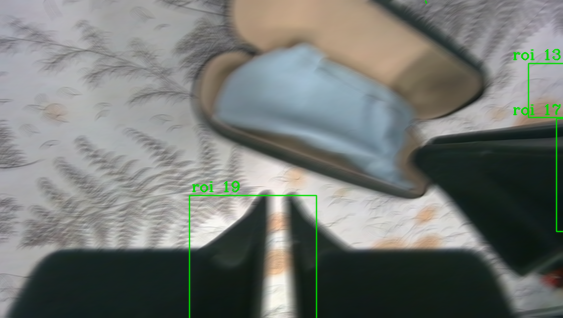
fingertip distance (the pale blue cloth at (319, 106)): 63 mm.
